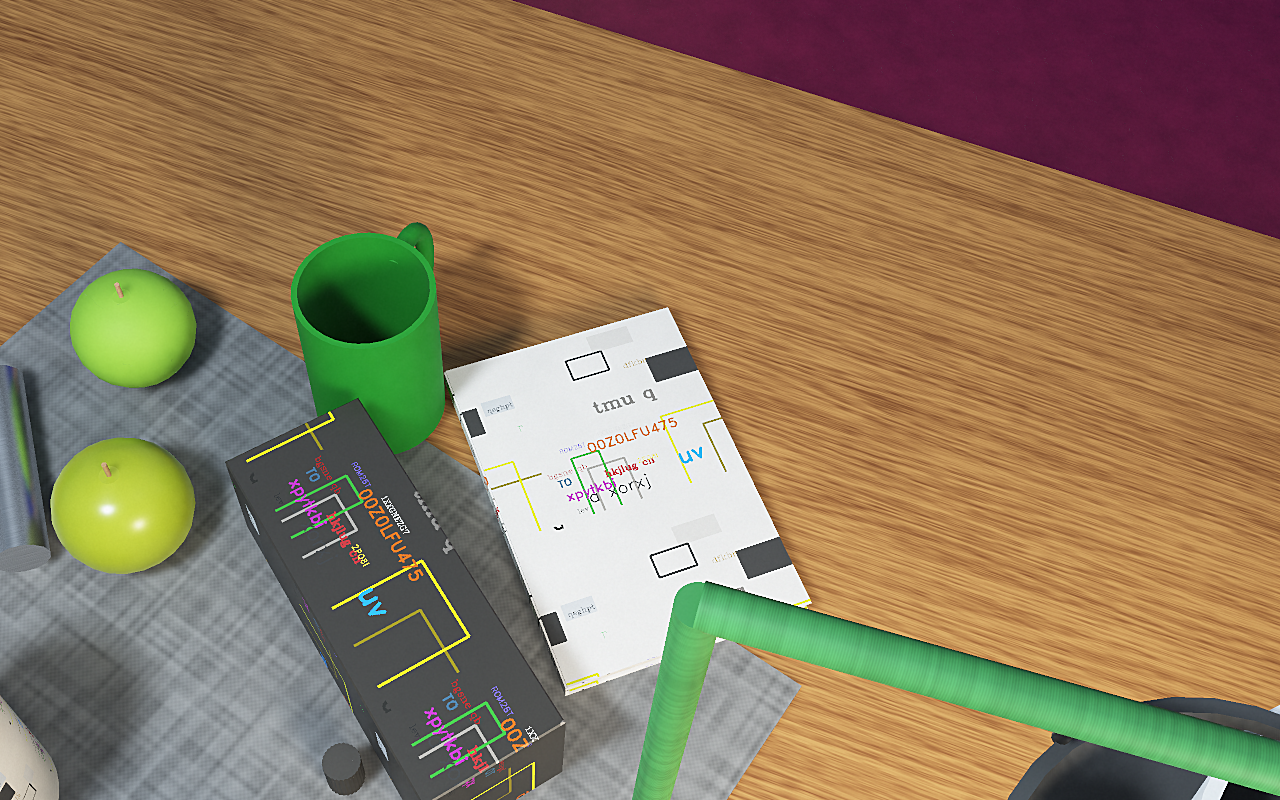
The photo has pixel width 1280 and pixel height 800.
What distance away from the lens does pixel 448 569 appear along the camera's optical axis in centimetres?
68.5

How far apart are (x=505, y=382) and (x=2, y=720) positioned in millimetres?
311

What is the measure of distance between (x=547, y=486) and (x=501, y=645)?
13.1 centimetres

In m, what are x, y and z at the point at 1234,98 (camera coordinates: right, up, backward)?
(0.921, 0.467, -2.290)

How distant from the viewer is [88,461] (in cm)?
71.3

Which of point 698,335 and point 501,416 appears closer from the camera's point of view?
point 501,416

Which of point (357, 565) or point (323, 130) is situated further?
point (323, 130)

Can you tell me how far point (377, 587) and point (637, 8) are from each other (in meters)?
1.774

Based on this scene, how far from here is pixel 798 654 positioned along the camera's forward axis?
0.857 feet

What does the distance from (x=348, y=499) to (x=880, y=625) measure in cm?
27.9

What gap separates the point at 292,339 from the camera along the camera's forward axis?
833mm

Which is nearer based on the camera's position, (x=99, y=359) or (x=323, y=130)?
(x=99, y=359)

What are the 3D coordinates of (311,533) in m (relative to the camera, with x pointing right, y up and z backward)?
(-0.153, -0.062, -0.690)

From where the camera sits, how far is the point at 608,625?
0.740m

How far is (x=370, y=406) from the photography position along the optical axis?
2.463 ft

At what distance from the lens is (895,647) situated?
0.259 metres

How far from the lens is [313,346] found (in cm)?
71.9
